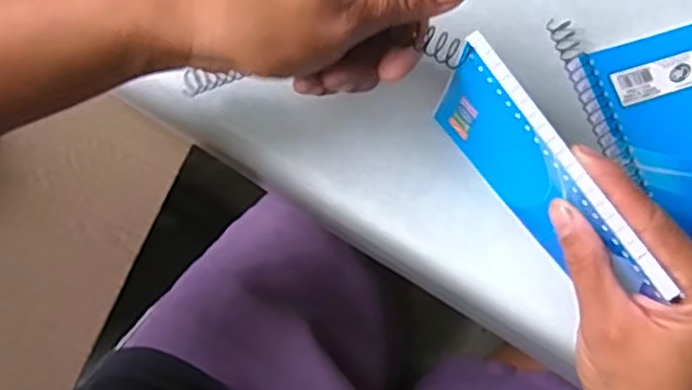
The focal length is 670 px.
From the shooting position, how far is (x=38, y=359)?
521mm

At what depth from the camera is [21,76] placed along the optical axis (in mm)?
258

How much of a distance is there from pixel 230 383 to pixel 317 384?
2.14 inches

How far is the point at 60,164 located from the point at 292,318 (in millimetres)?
222

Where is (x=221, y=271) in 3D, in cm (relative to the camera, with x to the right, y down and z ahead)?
(-8.8, 5.4, 47.8)

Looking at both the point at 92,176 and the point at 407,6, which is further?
the point at 92,176

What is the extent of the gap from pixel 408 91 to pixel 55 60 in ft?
0.551

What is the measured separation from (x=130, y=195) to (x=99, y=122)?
2.45 inches

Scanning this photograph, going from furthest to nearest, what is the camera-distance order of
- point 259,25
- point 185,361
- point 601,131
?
point 185,361 → point 601,131 → point 259,25

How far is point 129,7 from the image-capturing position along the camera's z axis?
9.86 inches

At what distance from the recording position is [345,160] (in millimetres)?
346

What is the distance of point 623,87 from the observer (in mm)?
343

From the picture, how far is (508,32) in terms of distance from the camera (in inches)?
14.11

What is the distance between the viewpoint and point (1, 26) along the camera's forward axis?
0.251 metres

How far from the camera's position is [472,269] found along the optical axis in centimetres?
33.6

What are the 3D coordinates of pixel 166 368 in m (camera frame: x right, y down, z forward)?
(-0.113, 0.109, 0.432)

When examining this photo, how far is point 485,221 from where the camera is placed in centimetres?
33.4

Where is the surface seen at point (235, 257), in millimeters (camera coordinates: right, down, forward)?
(-79, 44, 485)

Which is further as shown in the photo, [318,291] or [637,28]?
[318,291]

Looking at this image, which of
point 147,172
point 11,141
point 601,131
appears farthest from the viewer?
point 147,172

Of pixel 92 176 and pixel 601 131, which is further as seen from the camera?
pixel 92 176

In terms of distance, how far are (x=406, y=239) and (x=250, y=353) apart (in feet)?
0.494
